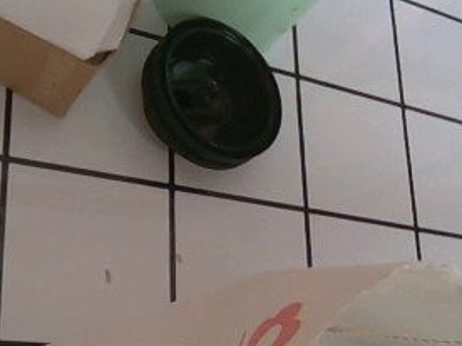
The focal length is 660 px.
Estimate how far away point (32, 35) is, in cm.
31.9
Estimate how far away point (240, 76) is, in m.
0.414
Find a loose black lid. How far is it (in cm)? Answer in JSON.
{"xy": [211, 91], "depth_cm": 41.1}
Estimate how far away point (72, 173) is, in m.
0.372
